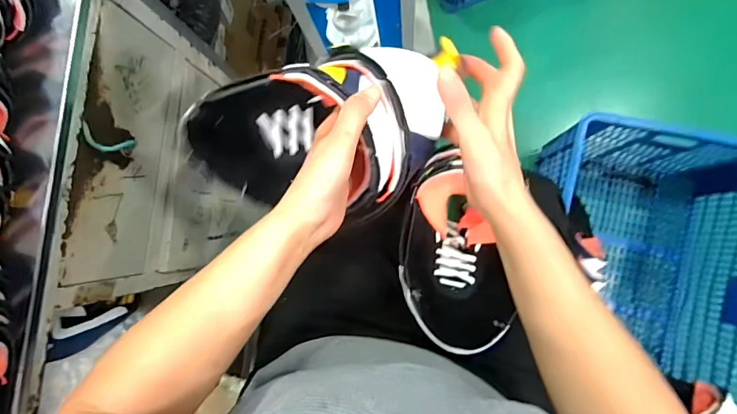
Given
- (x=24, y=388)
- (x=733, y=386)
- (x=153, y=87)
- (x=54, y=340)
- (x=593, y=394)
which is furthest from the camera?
(x=733, y=386)

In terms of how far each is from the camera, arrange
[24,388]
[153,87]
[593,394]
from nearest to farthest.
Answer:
[593,394], [24,388], [153,87]

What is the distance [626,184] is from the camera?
1088 millimetres

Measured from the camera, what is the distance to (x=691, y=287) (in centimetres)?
99.8

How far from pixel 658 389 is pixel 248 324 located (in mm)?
309

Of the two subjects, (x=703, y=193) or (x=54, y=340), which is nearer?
(x=54, y=340)

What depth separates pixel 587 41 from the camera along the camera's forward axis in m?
1.467

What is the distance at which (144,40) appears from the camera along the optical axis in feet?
1.716

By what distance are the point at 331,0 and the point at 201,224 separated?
475mm

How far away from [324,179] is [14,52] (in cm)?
37.0

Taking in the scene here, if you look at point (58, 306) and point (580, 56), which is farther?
point (580, 56)

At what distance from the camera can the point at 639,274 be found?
1075mm

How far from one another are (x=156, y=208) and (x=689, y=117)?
183.3 centimetres

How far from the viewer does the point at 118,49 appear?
480 millimetres

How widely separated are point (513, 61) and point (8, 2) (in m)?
0.474

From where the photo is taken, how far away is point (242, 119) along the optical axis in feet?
1.444

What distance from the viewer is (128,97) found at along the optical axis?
1.648ft

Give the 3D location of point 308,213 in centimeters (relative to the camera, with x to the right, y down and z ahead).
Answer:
(-4.6, 0.5, 31.3)

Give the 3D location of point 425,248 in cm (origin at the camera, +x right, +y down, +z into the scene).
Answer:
(7.0, 5.2, 51.7)

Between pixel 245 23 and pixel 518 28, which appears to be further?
pixel 518 28

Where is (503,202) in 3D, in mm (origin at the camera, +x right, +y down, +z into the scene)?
(105, -3, 328)

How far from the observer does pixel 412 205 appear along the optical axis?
0.517 metres

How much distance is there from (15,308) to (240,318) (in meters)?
0.259
